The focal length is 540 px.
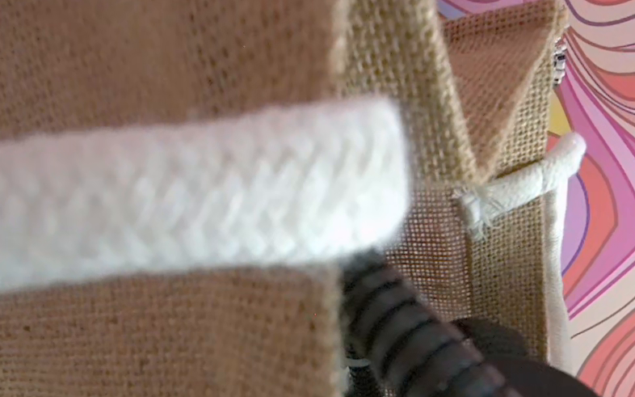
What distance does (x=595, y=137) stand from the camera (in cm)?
75.7

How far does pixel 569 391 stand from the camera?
0.419 feet

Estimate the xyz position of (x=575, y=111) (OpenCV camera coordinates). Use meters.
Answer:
(0.341, -0.100, 0.769)

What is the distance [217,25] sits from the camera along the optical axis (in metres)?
0.076

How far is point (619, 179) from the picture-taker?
0.741 meters

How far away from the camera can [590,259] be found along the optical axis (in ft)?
2.467

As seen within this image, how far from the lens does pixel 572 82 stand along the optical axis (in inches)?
30.47

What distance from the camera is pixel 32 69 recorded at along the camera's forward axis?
4.02 inches

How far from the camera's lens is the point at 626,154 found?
73.7cm

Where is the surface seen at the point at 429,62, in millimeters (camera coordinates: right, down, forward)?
(15, -17, 81)

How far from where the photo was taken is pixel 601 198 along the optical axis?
29.48 inches
